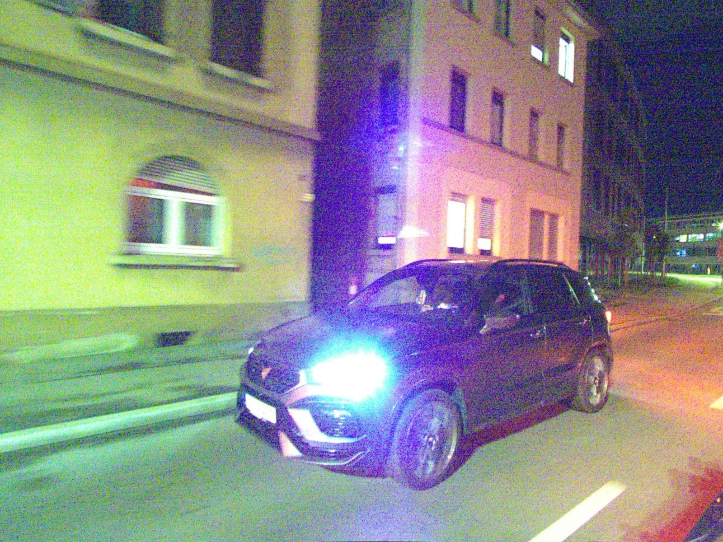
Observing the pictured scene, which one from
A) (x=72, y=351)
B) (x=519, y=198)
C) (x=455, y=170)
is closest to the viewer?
(x=72, y=351)

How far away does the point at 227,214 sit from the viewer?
7837 millimetres

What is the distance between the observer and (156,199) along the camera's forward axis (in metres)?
7.56

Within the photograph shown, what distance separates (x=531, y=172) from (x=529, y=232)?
1.83m

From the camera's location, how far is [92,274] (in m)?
6.51

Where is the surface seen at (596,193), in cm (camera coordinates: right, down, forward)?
(1644, -522, 3069)

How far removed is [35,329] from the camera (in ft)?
19.9

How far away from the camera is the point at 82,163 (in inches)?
251

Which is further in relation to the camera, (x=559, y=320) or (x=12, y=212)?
(x=12, y=212)

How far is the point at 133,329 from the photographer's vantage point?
680cm

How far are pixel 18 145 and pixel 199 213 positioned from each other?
8.85 ft

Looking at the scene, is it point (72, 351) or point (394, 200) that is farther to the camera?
point (394, 200)

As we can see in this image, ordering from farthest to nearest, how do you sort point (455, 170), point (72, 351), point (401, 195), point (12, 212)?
point (455, 170), point (401, 195), point (72, 351), point (12, 212)

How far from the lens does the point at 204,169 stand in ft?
25.1

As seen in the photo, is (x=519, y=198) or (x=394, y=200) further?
(x=519, y=198)

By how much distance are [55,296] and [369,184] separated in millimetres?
7721

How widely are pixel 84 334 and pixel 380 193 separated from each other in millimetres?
7659

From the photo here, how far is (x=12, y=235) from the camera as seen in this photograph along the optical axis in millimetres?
5923

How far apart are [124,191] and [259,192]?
218cm

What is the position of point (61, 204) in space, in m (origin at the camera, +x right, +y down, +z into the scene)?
(-4.06, -0.86, 6.23)

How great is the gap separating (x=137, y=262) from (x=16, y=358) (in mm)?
1835

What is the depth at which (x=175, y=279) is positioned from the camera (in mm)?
7248

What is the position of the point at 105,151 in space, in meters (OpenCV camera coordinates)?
(-3.66, -1.65, 6.54)
